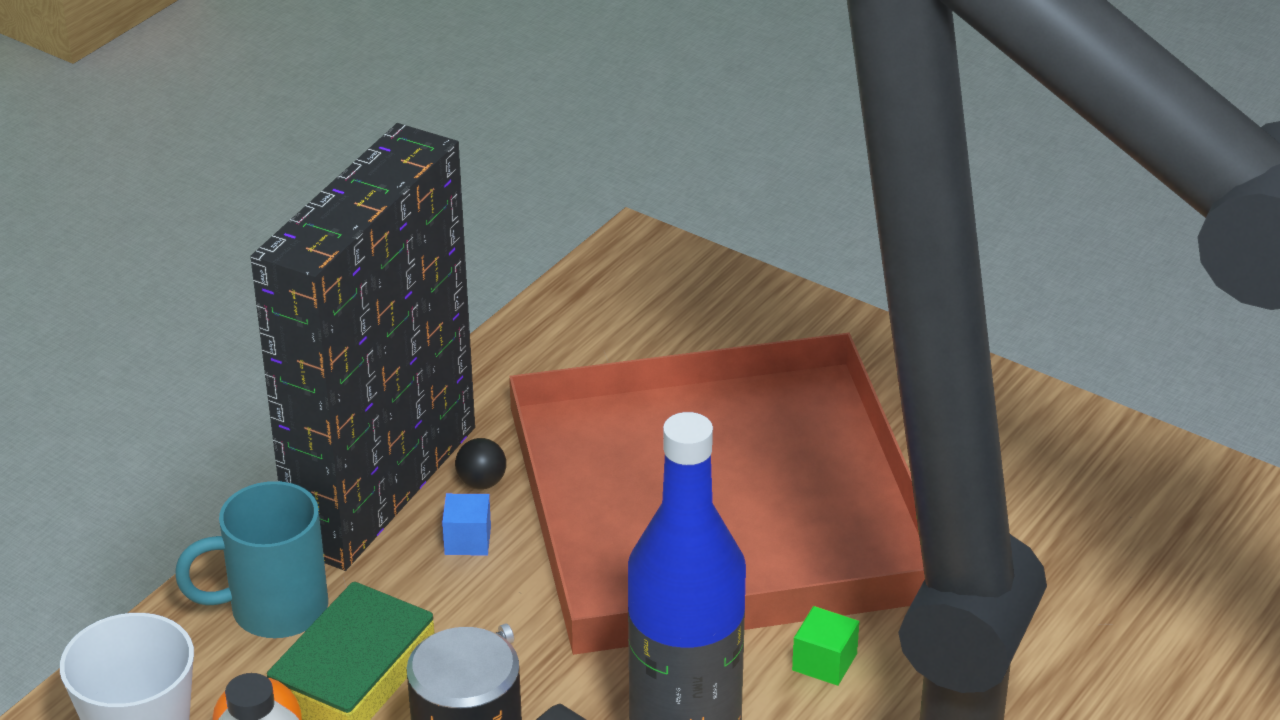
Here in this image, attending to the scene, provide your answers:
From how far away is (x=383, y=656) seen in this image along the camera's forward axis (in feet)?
5.847

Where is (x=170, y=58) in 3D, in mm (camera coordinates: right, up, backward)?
(-765, 491, -4138)

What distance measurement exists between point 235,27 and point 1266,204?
311.9 centimetres

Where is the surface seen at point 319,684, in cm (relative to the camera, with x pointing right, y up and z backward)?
(-22.2, -22.5, -176.1)

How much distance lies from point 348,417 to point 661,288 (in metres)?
0.426

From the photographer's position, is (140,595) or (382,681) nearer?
(382,681)

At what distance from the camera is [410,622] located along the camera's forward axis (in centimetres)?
180.9

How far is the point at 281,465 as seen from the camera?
1864 millimetres

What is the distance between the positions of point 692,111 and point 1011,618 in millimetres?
2523

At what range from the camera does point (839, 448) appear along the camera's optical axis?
200.4 centimetres

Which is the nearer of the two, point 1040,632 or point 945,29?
point 945,29

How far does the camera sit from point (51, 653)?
3066 mm

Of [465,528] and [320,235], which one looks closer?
[320,235]

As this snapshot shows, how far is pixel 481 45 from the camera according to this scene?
4.165 m

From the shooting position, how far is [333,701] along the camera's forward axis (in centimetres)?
174.8

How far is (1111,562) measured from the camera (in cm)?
190.3

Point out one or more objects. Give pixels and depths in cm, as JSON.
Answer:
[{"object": "box", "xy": [369, 336], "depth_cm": 182.4}, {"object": "block", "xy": [466, 524], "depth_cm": 189.4}]

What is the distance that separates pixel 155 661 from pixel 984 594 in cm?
59.0
